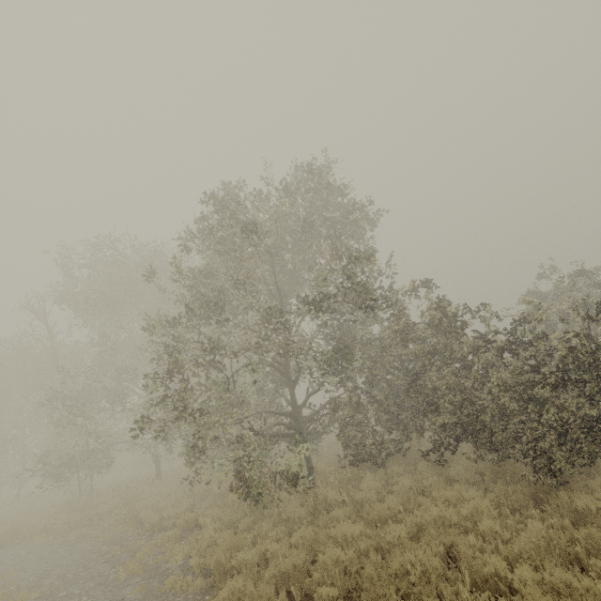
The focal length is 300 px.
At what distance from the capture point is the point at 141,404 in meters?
15.3

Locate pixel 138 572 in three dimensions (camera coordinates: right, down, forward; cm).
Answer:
(-418, 701, 775)

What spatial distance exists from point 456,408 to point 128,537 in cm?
1218

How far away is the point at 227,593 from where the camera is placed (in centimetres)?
541

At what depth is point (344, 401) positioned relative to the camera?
11.2 metres

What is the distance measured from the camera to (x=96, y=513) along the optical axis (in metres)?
14.3

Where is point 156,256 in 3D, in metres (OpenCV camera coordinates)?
(-9.83, -2.98, 20.48)

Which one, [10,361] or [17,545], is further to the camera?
[10,361]

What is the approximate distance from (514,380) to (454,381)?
1.68 metres

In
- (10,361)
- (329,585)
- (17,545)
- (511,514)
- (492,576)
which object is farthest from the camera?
(10,361)

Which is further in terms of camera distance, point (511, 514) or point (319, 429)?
point (319, 429)

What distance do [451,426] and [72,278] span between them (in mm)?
23857

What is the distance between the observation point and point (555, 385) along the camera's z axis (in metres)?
6.64

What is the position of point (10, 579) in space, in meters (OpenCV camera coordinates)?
(-8.80, 8.49, 9.13)

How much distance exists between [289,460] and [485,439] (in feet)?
18.5

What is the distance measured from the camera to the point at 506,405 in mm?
7352

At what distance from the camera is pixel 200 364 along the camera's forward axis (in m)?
9.02

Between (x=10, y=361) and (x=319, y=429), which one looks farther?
(x=10, y=361)

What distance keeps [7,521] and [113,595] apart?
14577 mm

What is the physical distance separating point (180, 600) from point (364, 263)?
10.8 meters

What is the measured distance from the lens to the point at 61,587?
794 centimetres

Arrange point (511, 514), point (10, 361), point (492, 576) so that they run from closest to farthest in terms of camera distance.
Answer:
1. point (492, 576)
2. point (511, 514)
3. point (10, 361)

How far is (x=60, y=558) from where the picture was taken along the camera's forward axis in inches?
396
